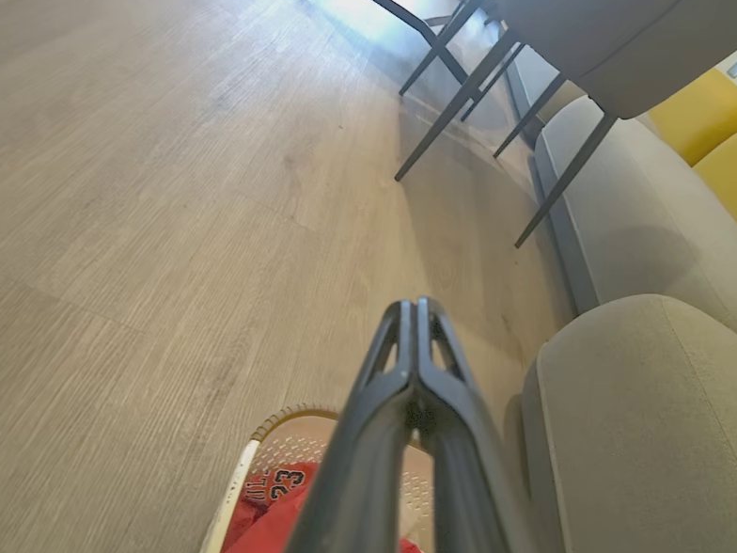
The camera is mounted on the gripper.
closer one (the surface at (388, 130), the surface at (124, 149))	The surface at (124, 149)
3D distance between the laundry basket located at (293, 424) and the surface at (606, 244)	0.967m
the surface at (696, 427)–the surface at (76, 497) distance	0.634m
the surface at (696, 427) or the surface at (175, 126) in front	The surface at (696, 427)
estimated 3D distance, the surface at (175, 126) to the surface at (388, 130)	0.585m
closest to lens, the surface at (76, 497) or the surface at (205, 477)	The surface at (76, 497)
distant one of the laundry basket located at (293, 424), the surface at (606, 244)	The surface at (606, 244)
